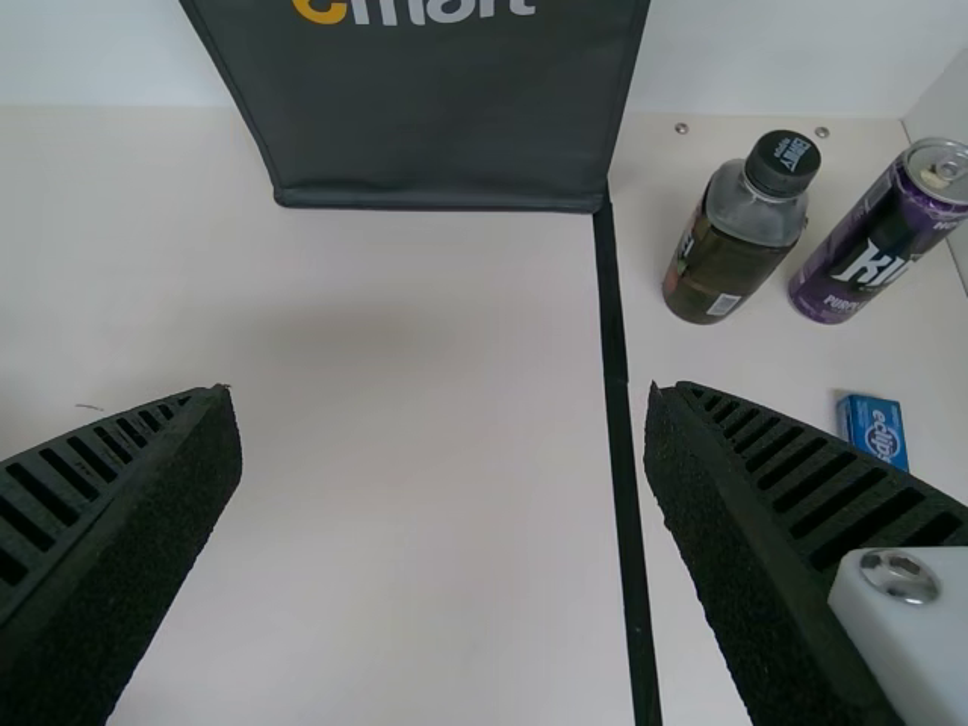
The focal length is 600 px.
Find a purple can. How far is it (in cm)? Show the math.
Pixel: (915, 203)
Edge pixels: (858, 203), (914, 260)
Size in pixels = sqrt((914 - 858)^2 + (260 - 203)^2) = 80 px
Real size: about 5.4 cm
Distance from the camera = focal length * real size / size in pixels = 600 * 5.4 / 80 = 40.5 cm
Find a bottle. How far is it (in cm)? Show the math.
Pixel: (747, 223)
Edge pixels: (699, 205), (790, 250)
Size in pixels = sqrt((790 - 699)^2 + (250 - 205)^2) = 102 px
Real size: about 6.6 cm
Distance from the camera = focal length * real size / size in pixels = 600 * 6.6 / 102 = 38.8 cm
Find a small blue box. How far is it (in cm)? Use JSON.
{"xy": [868, 422], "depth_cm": 43.9}
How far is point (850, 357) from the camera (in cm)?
48.4
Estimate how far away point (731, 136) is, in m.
0.584
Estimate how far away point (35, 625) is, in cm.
6.2
